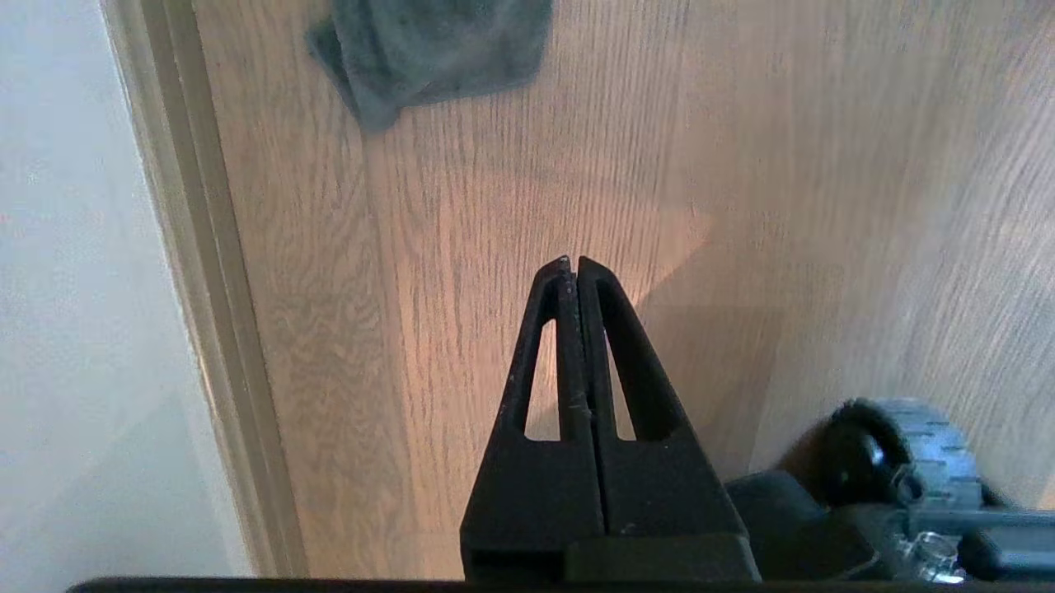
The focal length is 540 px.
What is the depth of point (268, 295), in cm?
49.5
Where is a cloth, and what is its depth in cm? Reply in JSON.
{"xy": [429, 49], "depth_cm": 38.9}
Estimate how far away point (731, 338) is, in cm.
51.8
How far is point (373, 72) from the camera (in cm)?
39.5
